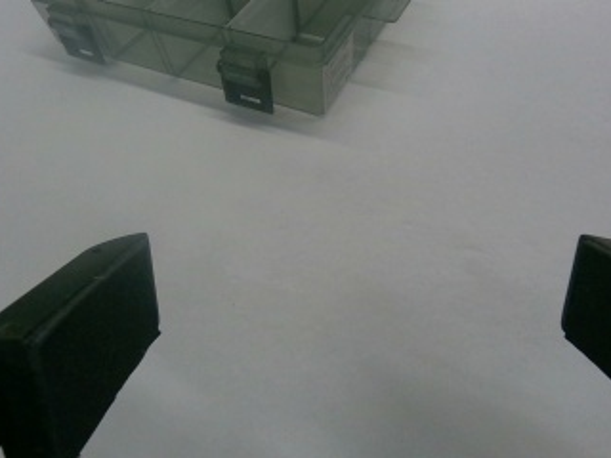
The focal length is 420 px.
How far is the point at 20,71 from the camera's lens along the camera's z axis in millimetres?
263

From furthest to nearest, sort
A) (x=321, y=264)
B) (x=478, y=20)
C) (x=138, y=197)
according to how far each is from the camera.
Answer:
(x=478, y=20)
(x=138, y=197)
(x=321, y=264)

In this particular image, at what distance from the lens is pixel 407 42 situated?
0.244 metres

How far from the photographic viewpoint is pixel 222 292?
166 millimetres

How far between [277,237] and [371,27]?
0.430 ft

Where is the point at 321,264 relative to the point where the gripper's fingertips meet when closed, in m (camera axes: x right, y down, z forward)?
(-0.006, 0.008, 0.057)

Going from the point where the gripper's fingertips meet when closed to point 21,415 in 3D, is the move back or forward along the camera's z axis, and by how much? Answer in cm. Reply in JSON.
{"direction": "back", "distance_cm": 5.4}

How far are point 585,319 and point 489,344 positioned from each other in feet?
0.217

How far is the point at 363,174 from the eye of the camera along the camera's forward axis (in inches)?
7.59

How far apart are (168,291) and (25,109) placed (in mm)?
159

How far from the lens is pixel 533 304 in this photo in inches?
5.99

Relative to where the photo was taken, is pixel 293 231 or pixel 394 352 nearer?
pixel 394 352

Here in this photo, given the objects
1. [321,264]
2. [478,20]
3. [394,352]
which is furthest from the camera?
[478,20]

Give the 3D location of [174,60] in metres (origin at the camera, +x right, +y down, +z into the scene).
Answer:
(-0.071, -0.092, 0.227)

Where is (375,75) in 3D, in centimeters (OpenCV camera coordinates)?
(3.9, -8.6, 23.0)

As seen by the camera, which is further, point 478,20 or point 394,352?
point 478,20

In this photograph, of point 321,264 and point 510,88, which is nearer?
point 321,264

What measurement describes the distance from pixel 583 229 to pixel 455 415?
9.6cm

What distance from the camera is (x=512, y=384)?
138mm

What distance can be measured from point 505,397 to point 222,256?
0.117 metres

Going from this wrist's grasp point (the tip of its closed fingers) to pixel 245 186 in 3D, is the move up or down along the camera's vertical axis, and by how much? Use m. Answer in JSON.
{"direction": "up", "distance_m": 0.027}

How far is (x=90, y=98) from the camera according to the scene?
0.793 ft

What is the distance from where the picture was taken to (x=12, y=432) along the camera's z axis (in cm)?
5.9

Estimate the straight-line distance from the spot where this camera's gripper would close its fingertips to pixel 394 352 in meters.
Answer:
0.055

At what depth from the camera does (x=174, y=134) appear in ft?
0.716

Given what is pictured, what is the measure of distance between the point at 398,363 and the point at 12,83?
0.905 feet

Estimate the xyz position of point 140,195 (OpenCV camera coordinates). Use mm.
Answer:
(-78, -16, 197)
